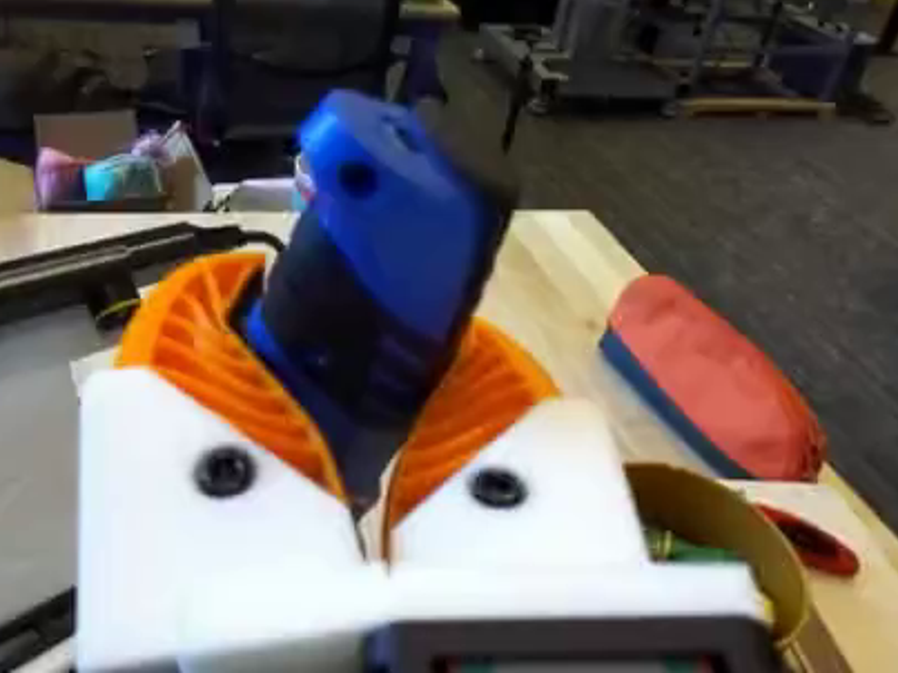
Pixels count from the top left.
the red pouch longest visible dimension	0.233 meters
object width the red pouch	0.102 meters
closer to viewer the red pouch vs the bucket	the bucket
